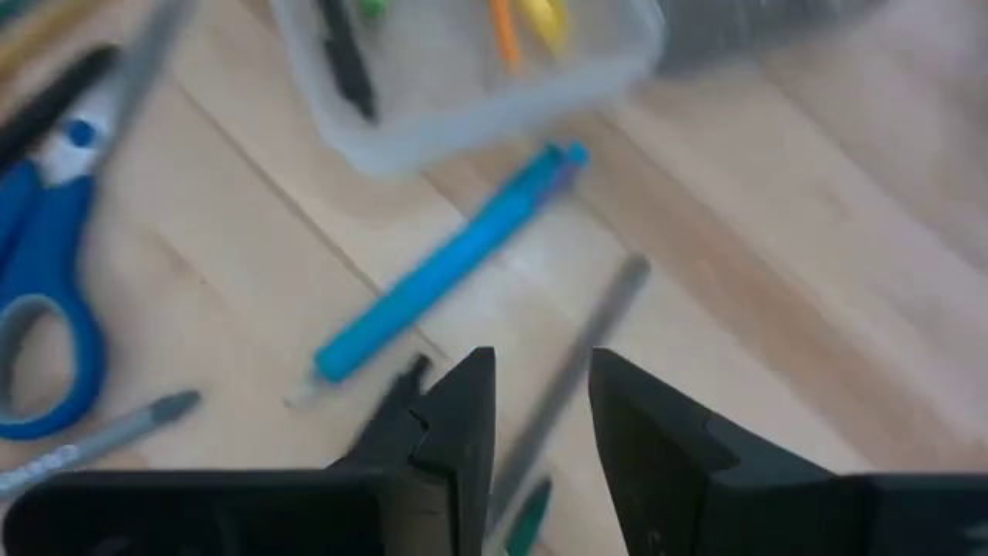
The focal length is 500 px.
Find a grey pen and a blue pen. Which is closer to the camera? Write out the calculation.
Grey pen: at (142, 422), depth: about 16.2 cm
Blue pen: at (544, 178), depth: about 19.8 cm
Depths: 16.2 < 19.8
Closer: grey pen
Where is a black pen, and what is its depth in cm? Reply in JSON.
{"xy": [348, 68], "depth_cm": 20.0}
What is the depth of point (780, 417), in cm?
19.7
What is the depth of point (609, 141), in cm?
21.9
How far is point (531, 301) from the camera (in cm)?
19.6
